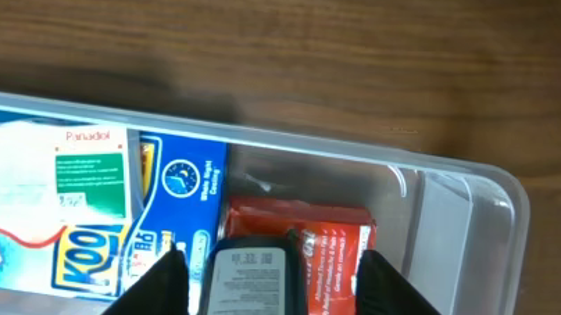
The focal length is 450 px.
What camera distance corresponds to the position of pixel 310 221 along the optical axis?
0.839 ft

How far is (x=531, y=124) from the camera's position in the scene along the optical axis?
0.940 ft

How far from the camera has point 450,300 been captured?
0.770 ft

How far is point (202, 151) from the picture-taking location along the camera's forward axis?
0.250 m

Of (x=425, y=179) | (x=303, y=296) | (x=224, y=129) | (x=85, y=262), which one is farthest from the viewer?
(x=425, y=179)

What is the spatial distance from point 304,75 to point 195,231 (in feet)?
0.372

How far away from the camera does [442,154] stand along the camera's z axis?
28.8cm

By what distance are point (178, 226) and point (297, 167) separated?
0.081 metres

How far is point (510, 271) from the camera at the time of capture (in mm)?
197

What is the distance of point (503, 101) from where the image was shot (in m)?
0.284

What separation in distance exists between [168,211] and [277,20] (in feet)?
0.428

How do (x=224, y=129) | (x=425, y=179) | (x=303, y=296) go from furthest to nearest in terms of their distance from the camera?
(x=425, y=179), (x=303, y=296), (x=224, y=129)

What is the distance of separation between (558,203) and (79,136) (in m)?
0.293

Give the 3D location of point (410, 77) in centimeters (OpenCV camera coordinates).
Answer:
(8.1, -5.0, 27.9)

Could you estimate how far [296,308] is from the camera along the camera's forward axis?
0.213 meters

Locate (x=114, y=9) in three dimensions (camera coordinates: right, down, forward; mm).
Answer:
(-101, -91, 266)

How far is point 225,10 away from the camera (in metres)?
0.268

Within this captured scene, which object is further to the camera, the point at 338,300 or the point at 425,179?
the point at 425,179

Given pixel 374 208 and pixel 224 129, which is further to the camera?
pixel 374 208

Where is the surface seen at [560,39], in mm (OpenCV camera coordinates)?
(175, -74, 278)

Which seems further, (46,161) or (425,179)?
(425,179)

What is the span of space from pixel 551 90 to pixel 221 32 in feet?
0.691

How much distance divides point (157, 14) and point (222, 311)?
174 millimetres
